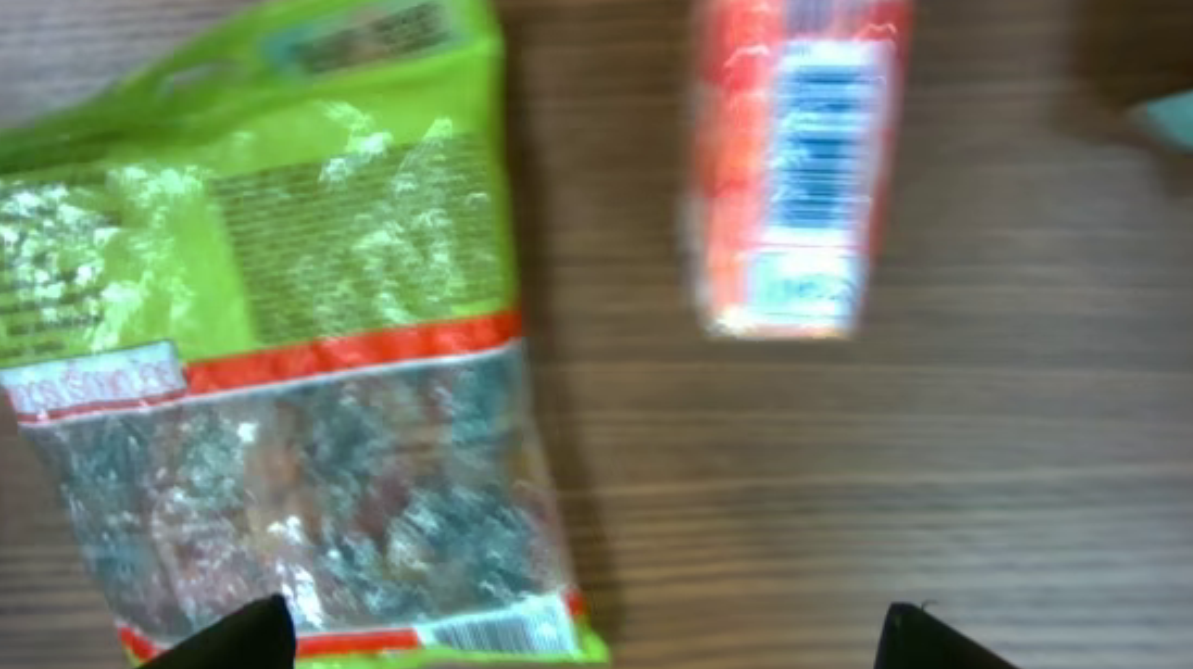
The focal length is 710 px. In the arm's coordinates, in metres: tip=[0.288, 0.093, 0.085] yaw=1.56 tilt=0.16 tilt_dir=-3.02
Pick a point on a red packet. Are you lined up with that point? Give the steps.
Red packet: pixel (800, 66)
Spot straight below the gripper: (593, 416)
Gap right in the image ≈ 0.032 m
Gap up in the image ≈ 0.076 m
Image right, in the arm's axes = (cos(yaw), sin(yaw)) = (cos(1.56), sin(1.56)) = (0.011, 1.000)
Image up, in the arm's axes = (-sin(yaw), cos(yaw)) = (-1.000, 0.011)
Move = gap right · image right + gap up · image up = 0.032 · (0.011, 1.000) + 0.076 · (-1.000, 0.011) = (-0.076, 0.033) m
New position = tip + move = (0.288, 0.093) + (-0.076, 0.033) = (0.212, 0.126) m
Length of the move = √((-0.076)² + 0.033²) = 0.083 m
Lined up (within 0.02 m)? 0.083 ≥ 0.02, so no
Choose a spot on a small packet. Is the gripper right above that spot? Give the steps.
Small packet: pixel (227, 242)
Spot straight below the gripper: (593, 416)
Gap right in the image ≈ -0.083 m
Gap up in the image ≈ 0.046 m
Image right, in the arm's axes = (cos(yaw), sin(yaw)) = (cos(1.56), sin(1.56)) = (0.011, 1.000)
Image up, in the arm's axes = (-sin(yaw), cos(yaw)) = (-1.000, 0.011)
Move = gap right · image right + gap up · image up = -0.083 · (0.011, 1.000) + 0.046 · (-1.000, 0.011) = (-0.047, -0.082) m
New position = tip + move = (0.288, 0.093) + (-0.047, -0.082) = (0.241, 0.011) m
Length of the move = √((-0.047)² + (-0.082)²) = 0.095 m
Lined up (within 0.02 m)? 0.095 ≥ 0.02, so no
